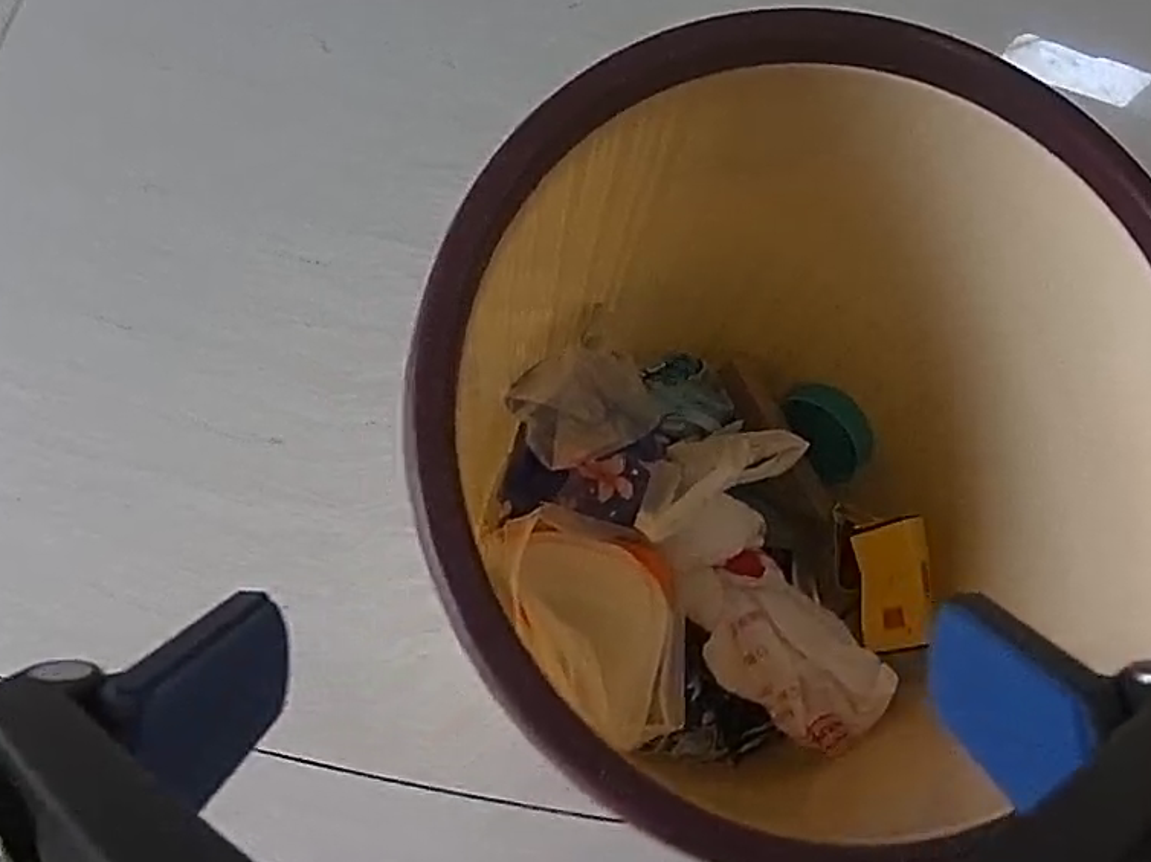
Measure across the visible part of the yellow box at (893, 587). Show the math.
Real size ≈ 5.4 cm
Edge pixels: (884, 522), (903, 650)
Apparent size = √((903 − 884)² + (650 − 522)²) = 129 px
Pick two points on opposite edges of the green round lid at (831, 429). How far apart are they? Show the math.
Real size ≈ 4.9 cm
Edge pixels: (805, 383), (858, 475)
Apparent size = √((858 − 805)² + (475 − 383)²) = 106 px
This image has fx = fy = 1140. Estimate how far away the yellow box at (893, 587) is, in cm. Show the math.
Depth = focal length × real size ÷ apparent size = 1140 × 5.4 ÷ 129 = 47.7 cm
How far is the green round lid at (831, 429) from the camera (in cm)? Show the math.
Depth = focal length × real size ÷ apparent size = 1140 × 4.9 ÷ 106 = 52.7 cm
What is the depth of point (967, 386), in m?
0.453
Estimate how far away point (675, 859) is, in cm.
48.8
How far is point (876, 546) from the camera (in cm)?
46.4
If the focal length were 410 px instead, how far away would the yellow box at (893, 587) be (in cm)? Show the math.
Depth = focal length × real size ÷ apparent size = 410 × 5.4 ÷ 129 = 17.2 cm
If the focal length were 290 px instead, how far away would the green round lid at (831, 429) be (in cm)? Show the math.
Depth = focal length × real size ÷ apparent size = 290 × 4.9 ÷ 106 = 13.4 cm
